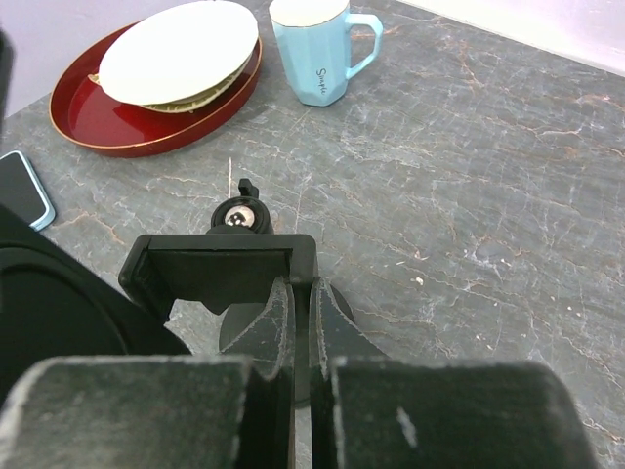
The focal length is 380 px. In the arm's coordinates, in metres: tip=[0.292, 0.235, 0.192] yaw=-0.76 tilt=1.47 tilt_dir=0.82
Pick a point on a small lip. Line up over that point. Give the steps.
Small lip: at (83, 144)
Spot straight below the gripper: (305, 288)
Error right in the picture ≈ -0.291 m
Error up in the picture ≈ 0.285 m
Picture right, in the arm's axes = (cos(yaw), sin(yaw)) = (cos(-0.76), sin(-0.76)) = (0.725, -0.689)
Picture up, in the arm's axes = (-sin(yaw), cos(yaw)) = (0.689, 0.725)
Move = error right × picture right + error up × picture up = -0.291 × (0.725, -0.689) + 0.285 × (0.689, 0.725) = (-0.015, 0.407) m
New position = tip + move = (0.292, 0.235) + (-0.015, 0.407) = (0.277, 0.642) m
Distance to move = √((-0.015)² + 0.407²) = 0.407 m
Lined up before moving (within 0.02 m)? 0.407 ≥ 0.02, so no
